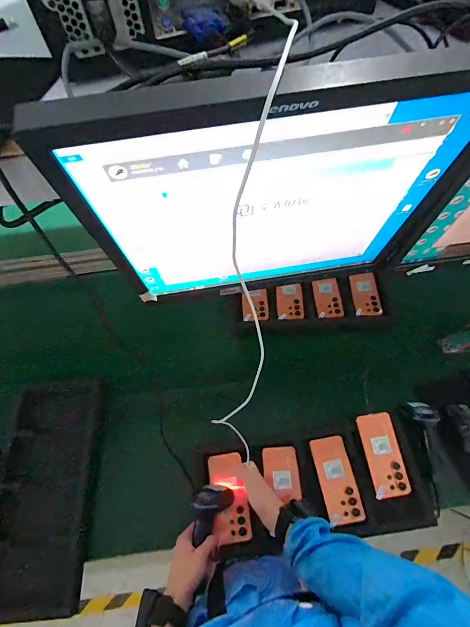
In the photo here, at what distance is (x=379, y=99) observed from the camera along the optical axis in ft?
0.718

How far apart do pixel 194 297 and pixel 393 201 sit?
0.658 metres

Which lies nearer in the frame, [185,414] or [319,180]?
[319,180]

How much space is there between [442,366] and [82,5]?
3.281ft

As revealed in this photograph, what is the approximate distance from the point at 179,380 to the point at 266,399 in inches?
9.86

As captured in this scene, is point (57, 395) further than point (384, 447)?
Yes

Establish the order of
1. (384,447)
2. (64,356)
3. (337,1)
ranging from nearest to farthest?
(337,1) < (384,447) < (64,356)

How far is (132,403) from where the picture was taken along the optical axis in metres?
0.843

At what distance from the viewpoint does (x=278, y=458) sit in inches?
28.52

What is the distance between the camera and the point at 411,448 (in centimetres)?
71.4

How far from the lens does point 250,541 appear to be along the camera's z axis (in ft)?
2.106

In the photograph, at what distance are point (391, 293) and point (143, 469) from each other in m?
0.840

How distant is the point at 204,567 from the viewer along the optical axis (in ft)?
1.762

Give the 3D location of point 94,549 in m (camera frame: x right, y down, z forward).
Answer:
(-0.309, 0.521, 0.695)

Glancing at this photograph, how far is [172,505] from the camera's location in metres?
0.753

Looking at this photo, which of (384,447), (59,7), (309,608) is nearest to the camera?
(59,7)

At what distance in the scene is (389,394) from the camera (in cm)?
77.1

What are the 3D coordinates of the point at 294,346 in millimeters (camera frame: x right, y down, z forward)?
(168, 94, 894)

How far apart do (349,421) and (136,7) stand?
79.0 cm

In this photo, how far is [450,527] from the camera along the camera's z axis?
1.196 m

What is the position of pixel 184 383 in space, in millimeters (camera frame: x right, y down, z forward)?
(-140, 194, 881)

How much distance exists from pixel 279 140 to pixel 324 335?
727mm
